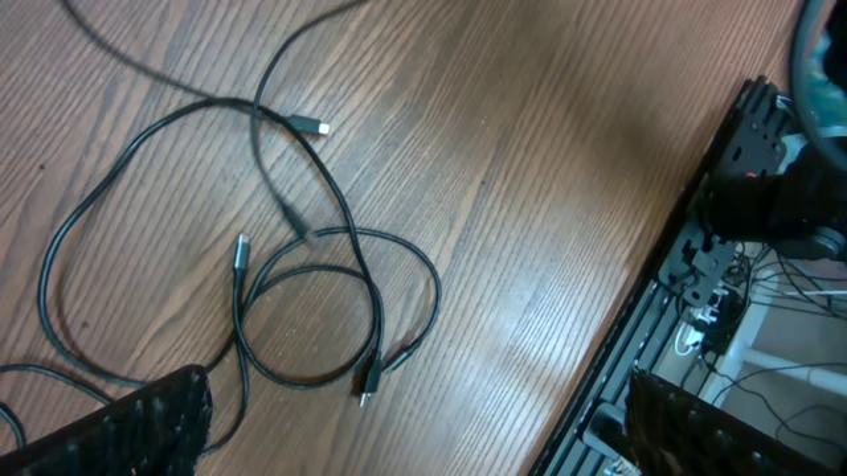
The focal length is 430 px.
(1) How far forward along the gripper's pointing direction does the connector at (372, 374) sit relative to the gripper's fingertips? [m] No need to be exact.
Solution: 0.21m.
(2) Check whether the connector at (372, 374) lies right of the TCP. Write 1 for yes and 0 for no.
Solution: 0
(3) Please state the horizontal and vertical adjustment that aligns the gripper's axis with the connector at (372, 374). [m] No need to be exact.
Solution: 0.05m to the left, then 0.20m down.
